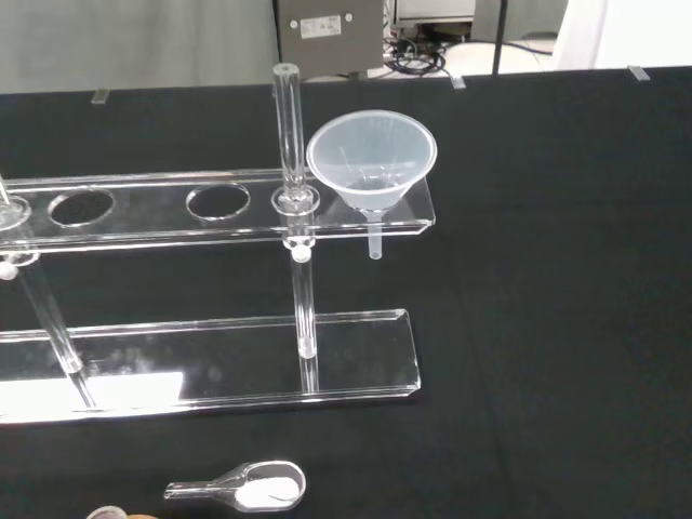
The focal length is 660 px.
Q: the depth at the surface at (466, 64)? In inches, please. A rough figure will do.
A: Looks like 93 inches.
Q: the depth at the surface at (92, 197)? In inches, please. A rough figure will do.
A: Looks like 20 inches.
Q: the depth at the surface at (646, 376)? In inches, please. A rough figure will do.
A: Looks like 24 inches.
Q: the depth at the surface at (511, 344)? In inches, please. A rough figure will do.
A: Looks like 25 inches.
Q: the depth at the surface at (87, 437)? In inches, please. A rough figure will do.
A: Looks like 22 inches.
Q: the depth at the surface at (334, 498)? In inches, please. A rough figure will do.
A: Looks like 20 inches.
